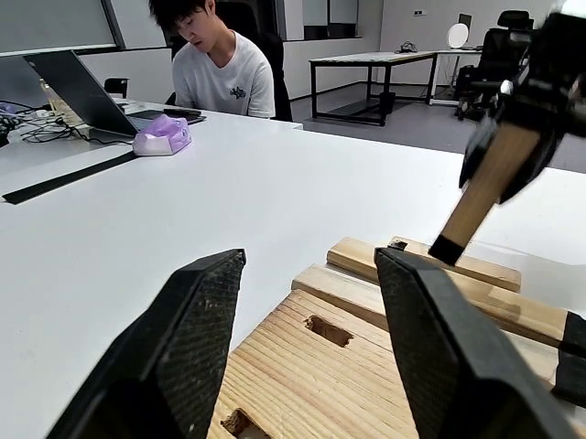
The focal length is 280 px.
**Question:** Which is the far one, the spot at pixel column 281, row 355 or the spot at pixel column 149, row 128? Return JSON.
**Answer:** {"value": "spot at pixel column 149, row 128"}

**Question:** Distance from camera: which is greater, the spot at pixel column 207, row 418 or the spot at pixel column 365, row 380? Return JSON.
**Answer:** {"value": "spot at pixel column 365, row 380"}

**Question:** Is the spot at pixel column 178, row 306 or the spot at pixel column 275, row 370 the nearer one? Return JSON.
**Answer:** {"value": "spot at pixel column 178, row 306"}

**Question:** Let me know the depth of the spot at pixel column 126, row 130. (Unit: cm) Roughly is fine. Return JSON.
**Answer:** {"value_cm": 76}

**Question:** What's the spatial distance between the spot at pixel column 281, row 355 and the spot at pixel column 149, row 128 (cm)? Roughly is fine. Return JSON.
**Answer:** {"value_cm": 64}

